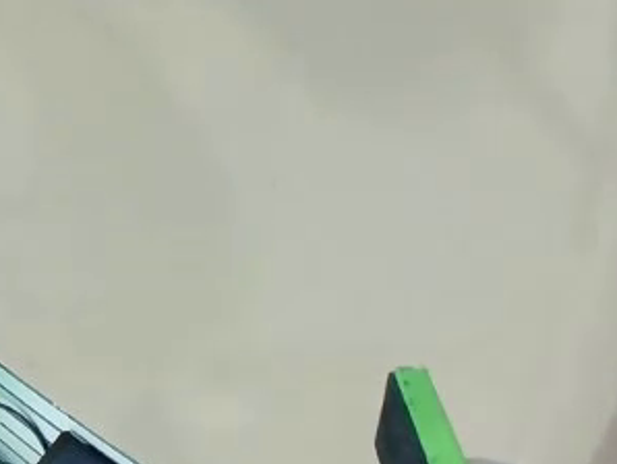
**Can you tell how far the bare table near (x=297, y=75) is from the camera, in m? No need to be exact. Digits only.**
0.29

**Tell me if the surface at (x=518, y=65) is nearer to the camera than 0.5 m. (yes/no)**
yes

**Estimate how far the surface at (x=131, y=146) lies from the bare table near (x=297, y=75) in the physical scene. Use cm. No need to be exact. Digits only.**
10

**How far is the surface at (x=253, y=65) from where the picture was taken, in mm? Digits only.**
302

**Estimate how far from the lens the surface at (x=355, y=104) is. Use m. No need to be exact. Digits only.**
0.28

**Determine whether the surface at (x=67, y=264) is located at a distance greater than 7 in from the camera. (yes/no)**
yes

